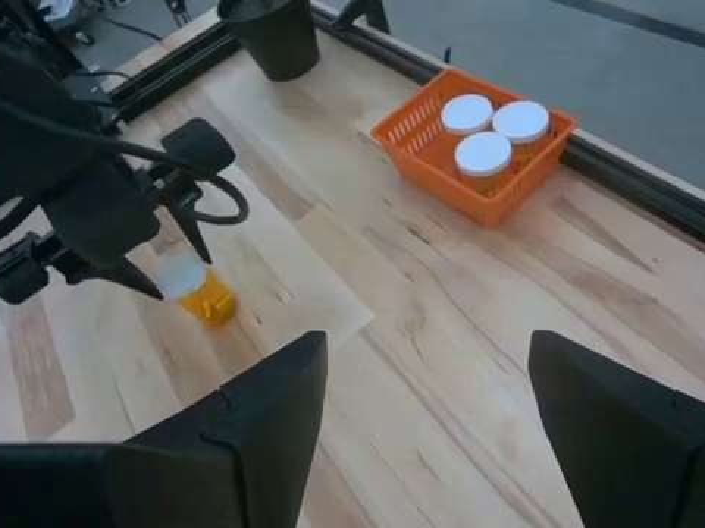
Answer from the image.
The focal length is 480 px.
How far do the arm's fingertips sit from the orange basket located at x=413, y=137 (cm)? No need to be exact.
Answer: 40
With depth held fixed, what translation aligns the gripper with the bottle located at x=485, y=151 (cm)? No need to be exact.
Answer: 7 to the right, 1 up
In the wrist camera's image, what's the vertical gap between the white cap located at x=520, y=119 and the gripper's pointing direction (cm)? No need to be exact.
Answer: 3 up
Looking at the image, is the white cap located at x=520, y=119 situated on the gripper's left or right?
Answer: right
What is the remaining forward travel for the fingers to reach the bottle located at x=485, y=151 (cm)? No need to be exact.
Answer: 30
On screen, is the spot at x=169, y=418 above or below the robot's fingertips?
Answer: below
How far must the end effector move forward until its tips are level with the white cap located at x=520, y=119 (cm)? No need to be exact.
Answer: 32
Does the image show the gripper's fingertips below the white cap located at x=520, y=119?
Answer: yes
